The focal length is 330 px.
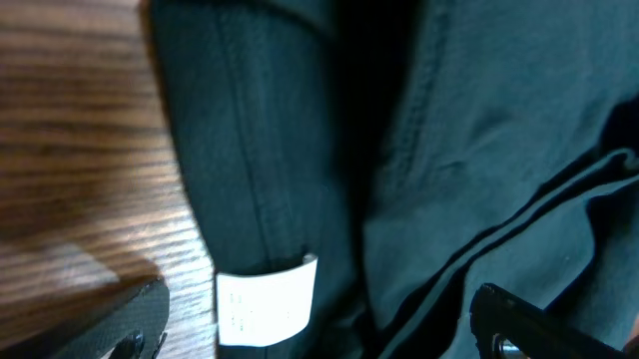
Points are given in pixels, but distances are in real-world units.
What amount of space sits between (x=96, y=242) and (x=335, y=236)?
0.069 m

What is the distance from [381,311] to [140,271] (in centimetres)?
8.4

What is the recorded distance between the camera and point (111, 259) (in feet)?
0.281

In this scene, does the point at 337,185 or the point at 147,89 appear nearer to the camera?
the point at 147,89

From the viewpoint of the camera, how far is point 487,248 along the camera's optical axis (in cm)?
13.8

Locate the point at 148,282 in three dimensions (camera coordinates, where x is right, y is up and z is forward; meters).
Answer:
(-0.047, -0.028, 0.088)

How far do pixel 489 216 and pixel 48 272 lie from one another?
0.146 m

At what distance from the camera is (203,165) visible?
0.087 m

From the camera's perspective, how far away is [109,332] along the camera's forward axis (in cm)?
7.1

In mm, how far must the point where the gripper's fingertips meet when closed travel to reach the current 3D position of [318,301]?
25

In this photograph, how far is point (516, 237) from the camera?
0.477ft

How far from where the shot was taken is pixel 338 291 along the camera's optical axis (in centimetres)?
11.9

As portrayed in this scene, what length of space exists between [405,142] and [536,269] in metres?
0.118

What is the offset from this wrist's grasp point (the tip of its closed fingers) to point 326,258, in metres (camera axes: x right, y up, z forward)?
(0.003, 0.006, 0.018)

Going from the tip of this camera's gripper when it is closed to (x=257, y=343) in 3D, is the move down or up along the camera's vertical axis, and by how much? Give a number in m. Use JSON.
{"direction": "down", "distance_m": 0.023}

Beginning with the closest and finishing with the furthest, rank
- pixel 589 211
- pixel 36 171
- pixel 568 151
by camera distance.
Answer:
pixel 36 171
pixel 568 151
pixel 589 211

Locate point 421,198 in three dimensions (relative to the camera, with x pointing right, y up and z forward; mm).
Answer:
(34, -6, 110)

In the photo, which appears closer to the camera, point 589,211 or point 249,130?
point 249,130

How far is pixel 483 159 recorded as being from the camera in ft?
0.390

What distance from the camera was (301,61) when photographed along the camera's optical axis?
0.291 feet

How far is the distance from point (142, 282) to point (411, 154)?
8.7cm

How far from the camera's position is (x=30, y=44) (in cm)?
6.4

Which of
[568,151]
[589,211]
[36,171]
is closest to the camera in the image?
[36,171]

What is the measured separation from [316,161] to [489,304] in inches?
2.47

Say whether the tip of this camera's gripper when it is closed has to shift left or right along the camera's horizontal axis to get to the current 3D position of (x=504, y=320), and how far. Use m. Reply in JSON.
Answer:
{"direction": "right", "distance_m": 0.046}

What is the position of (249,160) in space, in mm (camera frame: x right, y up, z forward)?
(-20, 6, 90)
